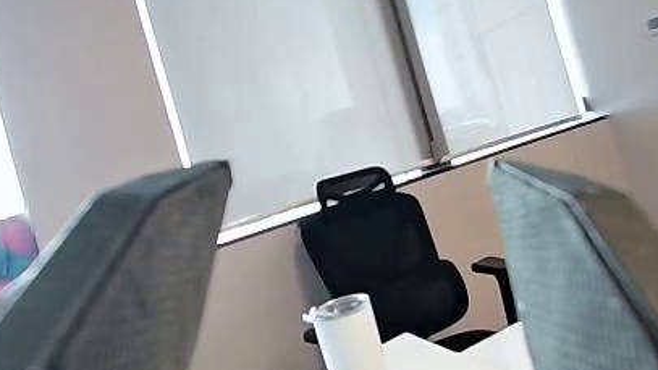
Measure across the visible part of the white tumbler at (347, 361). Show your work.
Real size ~ 8.0 cm
Endpoints: (326, 368), (382, 352)
Apparent size = sqrt((382 - 326)**2 + (368 - 352)**2) = 58 px
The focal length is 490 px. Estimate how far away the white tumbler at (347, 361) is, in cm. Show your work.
Depth = focal length * real size / apparent size = 490 * 8.0 / 58 = 67.6 cm
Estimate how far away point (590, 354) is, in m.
0.07
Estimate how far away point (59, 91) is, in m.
1.50
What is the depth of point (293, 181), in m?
1.92
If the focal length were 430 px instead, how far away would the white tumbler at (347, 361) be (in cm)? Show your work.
Depth = focal length * real size / apparent size = 430 * 8.0 / 58 = 59.3 cm
